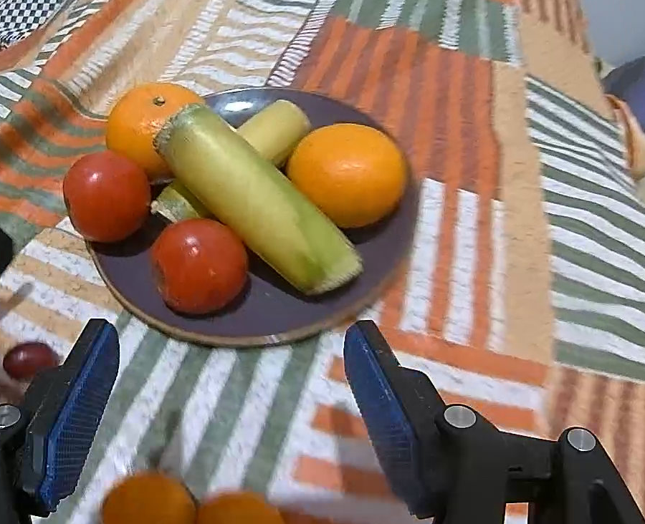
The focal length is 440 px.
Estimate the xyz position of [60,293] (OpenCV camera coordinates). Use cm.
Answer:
(-14.0, 2.0, 21.0)

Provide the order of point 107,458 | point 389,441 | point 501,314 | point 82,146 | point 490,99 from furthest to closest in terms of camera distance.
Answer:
1. point 490,99
2. point 82,146
3. point 501,314
4. point 107,458
5. point 389,441

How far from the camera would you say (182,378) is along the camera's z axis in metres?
0.192

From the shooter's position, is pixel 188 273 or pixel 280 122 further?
pixel 280 122

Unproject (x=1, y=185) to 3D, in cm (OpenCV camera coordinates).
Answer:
(-22.8, -5.3, 25.3)

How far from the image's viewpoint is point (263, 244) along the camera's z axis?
203 millimetres

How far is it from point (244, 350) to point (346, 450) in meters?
0.067

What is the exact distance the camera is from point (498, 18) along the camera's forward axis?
0.400 m

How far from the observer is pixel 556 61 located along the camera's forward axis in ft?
1.297

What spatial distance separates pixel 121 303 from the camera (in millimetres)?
211

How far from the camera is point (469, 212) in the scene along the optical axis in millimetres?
263

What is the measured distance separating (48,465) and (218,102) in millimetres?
277

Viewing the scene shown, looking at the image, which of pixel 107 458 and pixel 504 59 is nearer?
pixel 107 458

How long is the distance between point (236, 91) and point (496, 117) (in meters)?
0.210

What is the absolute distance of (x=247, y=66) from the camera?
1.096ft

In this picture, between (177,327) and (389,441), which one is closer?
(389,441)

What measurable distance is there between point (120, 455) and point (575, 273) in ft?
0.881

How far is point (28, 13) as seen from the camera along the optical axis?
609 millimetres

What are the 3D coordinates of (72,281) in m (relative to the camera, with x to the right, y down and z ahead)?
(-0.136, 0.013, 0.215)

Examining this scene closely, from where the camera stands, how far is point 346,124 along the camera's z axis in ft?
0.762

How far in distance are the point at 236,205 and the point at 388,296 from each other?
88 millimetres

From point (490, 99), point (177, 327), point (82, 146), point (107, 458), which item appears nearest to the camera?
point (107, 458)

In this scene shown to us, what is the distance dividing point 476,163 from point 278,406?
0.670 feet
